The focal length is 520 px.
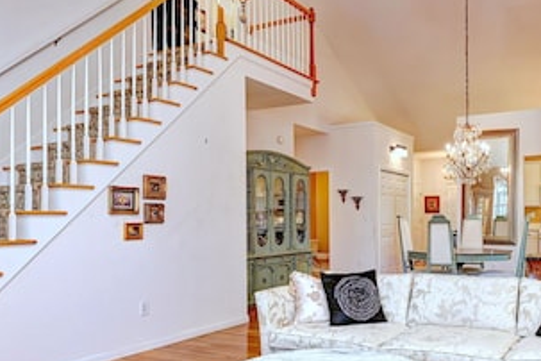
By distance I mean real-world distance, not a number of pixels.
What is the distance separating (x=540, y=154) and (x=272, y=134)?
3.80 meters

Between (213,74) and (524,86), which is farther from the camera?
(524,86)

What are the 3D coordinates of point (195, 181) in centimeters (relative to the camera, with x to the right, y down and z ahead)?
(-68, 2, 522)

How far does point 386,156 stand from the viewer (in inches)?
330

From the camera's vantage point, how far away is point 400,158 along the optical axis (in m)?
8.89

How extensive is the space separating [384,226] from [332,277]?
4.94m

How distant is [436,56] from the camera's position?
8.10m

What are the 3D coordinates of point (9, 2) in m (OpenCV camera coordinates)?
(-2.16, -1.49, 4.99)

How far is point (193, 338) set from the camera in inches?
195

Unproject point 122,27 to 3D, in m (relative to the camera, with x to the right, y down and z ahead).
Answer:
(-1.16, -1.23, 4.59)

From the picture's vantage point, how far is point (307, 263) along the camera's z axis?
738 cm

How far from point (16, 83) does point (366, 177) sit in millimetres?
4877

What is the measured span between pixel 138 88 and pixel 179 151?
2.59 ft

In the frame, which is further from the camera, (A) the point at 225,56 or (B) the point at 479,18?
(B) the point at 479,18

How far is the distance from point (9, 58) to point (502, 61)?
21.0 ft

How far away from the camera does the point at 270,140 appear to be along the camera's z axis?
768cm

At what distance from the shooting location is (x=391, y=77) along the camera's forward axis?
8926 mm

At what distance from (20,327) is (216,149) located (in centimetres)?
242

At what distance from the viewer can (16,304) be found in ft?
12.5

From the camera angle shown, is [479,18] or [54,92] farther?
[479,18]

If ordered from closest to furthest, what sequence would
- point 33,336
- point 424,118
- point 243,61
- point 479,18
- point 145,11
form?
point 33,336
point 145,11
point 243,61
point 479,18
point 424,118

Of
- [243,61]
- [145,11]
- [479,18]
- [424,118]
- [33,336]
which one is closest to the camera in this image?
[33,336]

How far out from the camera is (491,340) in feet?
8.97
